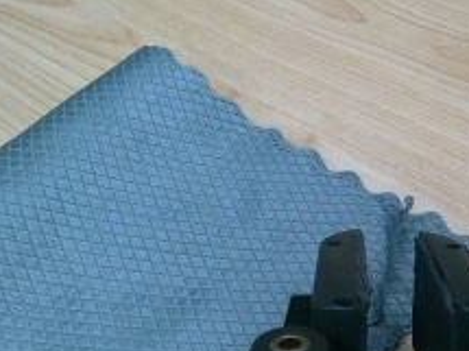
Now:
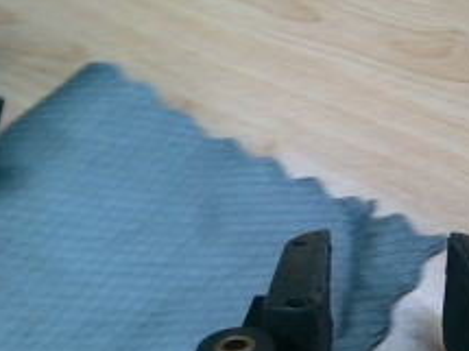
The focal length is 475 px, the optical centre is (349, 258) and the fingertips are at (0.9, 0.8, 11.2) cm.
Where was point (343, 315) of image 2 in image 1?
[376, 305]
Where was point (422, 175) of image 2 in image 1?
[457, 177]
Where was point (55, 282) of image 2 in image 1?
[101, 254]
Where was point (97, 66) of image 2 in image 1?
[148, 50]
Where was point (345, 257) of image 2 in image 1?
[380, 250]
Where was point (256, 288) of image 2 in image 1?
[293, 274]
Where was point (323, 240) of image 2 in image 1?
[359, 240]
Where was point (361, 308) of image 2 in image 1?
[391, 300]
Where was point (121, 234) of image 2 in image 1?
[165, 212]
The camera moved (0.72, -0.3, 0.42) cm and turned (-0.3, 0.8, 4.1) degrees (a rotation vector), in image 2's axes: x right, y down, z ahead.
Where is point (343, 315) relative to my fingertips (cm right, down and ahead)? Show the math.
Same point in image 1: (376, 305)
Lens distortion: small
Corrected for the turn = (376, 305) rotated by (0.3, -0.8, -4.1) degrees = (373, 301)
Disparity in x = 373 − 343 = 30 px
Pixels from centre = 373 − 349 = 24 px
Depth = (focal length × move right − pixels from centre × move ahead) ÷ disparity = (475 × 0.72 − 24 × 0.42) ÷ 30 = (342 − 10.08) ÷ 30 = 331.92 ÷ 30 = 11.1 cm
Right of the camera = (x − centre x) × depth ÷ focal length = (343 − 349) × 11.1 ÷ 475 = -0.1 cm
Down from the camera = (y − centre y) × depth ÷ focal length = (315 − 258) × 11.1 ÷ 475 = 1.3 cm
Offset = (right, down, depth) − fingertips = (-0.1, 1.3, 11.1) − (0.9, 0.8, 11.2) = (-1.0, 0.5, -0.1) cm
Between the fingers? yes
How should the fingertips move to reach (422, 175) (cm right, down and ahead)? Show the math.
Same point in image 1: (457, 177)
Lens distortion: small
Corrected for the turn = (457, 177) rotated by (0.3, -0.8, -4.1) degrees = (444, 167)
Disparity in x = 444 − 422 = 22 px
Pixels from centre = 444 − 349 = 95 px
Depth = (focal length × move right − pixels from centre × move ahead) ÷ disparity = (475 × 0.72 − 95 × 0.42) ÷ 22 = (342 − 39.9) ÷ 22 = 302.1 ÷ 22 = 13.7 cm
Right of the camera = (x − centre x) × depth ÷ focal length = (422 − 349) × 13.7 ÷ 475 = 2.1 cm
Down from the camera = (y − centre y) × depth ÷ focal length = (175 − 258) × 13.7 ÷ 475 = -2.4 cm
Offset = (right, down, depth) − fingertips = (2.1, -2.4, 13.7) − (0.9, 0.8, 11.2) = (1.2, -3.2, 2.5) cm
Between the fingers? no
